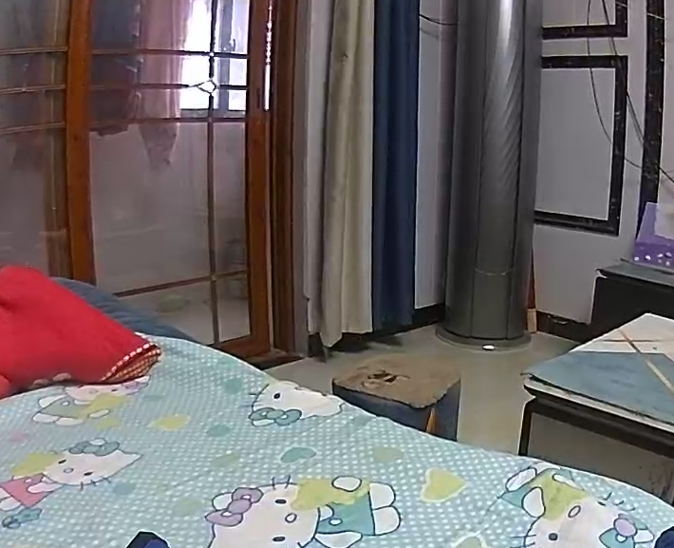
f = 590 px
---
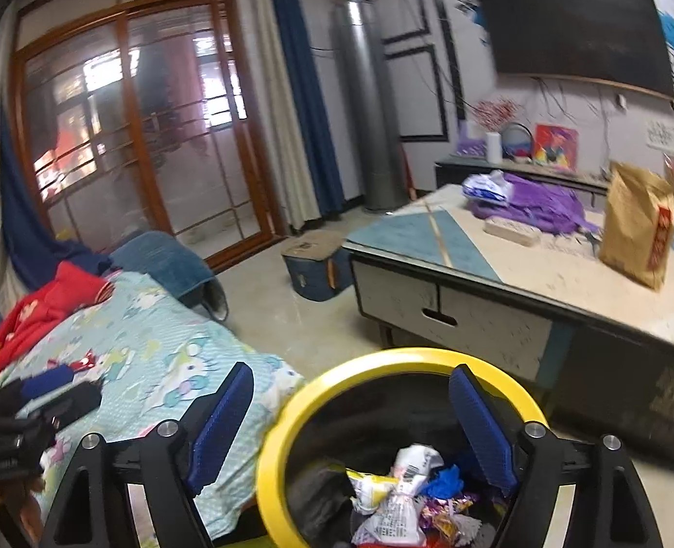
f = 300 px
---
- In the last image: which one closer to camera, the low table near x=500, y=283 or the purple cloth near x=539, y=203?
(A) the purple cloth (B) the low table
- B
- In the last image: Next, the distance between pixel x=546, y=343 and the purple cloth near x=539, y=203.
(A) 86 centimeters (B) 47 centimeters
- B
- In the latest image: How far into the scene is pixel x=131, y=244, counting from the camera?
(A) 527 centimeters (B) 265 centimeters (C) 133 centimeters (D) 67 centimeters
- C
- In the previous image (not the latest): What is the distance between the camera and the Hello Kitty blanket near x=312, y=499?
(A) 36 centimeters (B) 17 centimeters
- A
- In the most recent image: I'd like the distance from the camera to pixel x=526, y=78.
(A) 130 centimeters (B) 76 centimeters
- A
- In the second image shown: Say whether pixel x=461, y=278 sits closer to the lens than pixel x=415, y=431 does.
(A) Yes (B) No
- B
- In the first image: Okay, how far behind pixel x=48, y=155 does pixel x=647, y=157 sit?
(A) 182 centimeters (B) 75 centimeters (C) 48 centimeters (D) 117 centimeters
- C
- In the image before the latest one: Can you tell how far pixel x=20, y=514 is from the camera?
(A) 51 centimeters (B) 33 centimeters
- B
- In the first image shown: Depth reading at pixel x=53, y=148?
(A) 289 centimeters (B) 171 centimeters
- B
